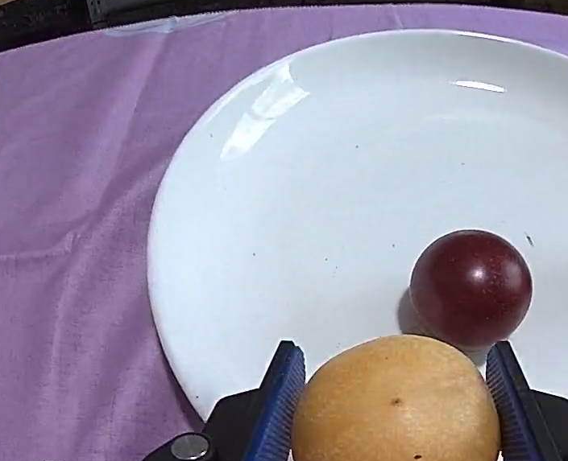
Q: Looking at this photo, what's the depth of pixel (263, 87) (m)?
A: Its depth is about 0.230 m.
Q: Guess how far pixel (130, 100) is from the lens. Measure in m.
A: About 0.298 m from the camera.
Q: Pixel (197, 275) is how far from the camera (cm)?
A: It's about 17.5 cm away.
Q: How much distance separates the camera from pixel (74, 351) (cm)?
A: It's roughly 18.3 cm from the lens.
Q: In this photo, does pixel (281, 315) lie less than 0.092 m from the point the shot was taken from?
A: No
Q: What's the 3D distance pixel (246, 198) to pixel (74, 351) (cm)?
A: That's roughly 9.6 cm.
